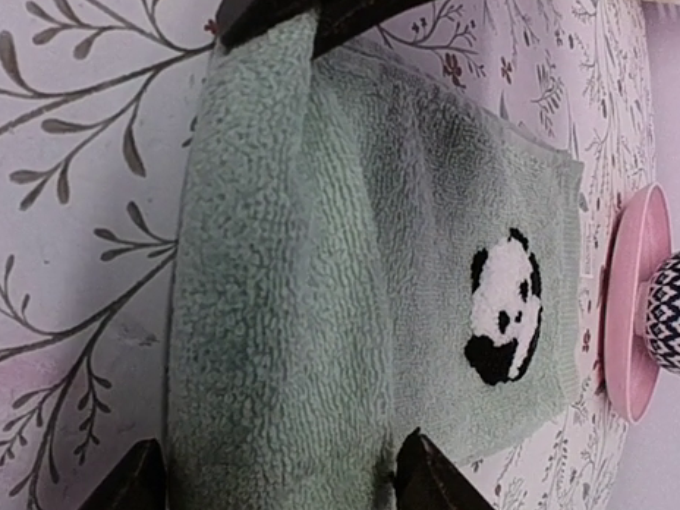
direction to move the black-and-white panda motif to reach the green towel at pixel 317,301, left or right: left
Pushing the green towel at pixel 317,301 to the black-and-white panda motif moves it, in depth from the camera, farther
